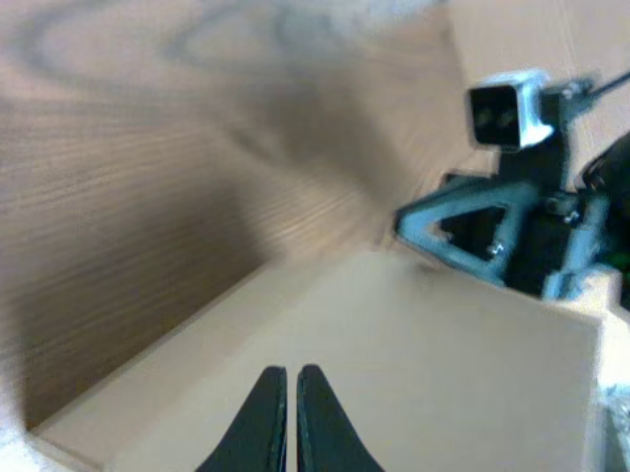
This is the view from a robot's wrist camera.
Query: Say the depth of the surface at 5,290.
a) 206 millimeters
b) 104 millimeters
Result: a) 206 millimeters
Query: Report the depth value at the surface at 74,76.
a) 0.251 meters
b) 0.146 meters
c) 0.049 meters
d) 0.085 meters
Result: a) 0.251 meters
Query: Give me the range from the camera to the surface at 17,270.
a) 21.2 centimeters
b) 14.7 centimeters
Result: a) 21.2 centimeters
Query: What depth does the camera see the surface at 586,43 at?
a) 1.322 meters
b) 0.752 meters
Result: b) 0.752 meters
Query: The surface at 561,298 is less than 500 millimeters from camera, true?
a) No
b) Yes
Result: b) Yes
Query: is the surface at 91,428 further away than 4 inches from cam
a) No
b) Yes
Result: b) Yes
